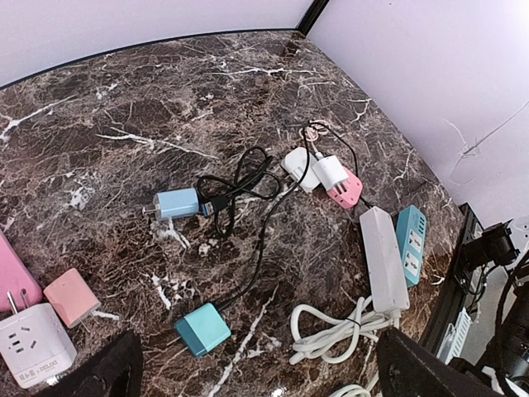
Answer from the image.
(1) Where would the pink adapter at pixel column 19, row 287 be in the camera's coordinate system (x right, y down, z forward)? Give x, y, z in cm.
Solution: (-21.8, 8.0, 18.7)
(2) Where would the plug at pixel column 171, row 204 be in the camera's coordinate system (x right, y down, z forward)? Give x, y, z in cm.
Solution: (-8.8, 0.5, 28.1)
